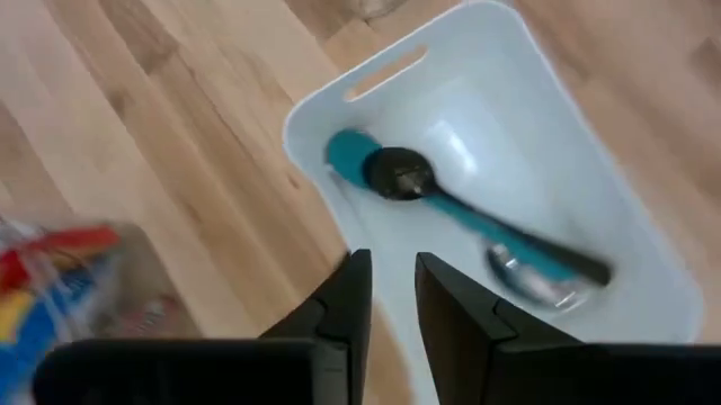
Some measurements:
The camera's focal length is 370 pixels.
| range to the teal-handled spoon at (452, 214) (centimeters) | 25 |
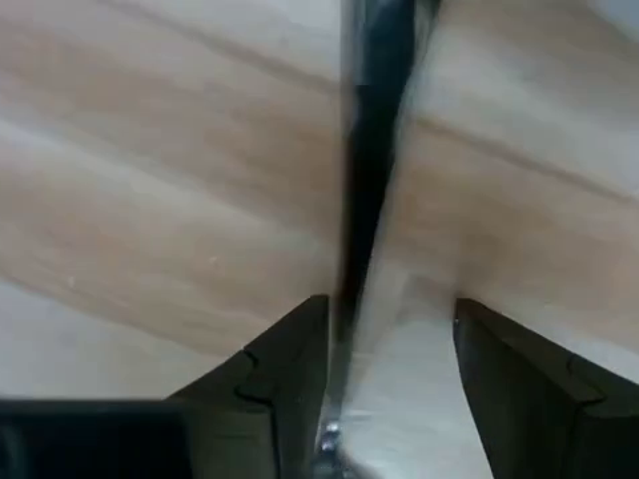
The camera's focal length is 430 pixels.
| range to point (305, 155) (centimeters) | 10 |
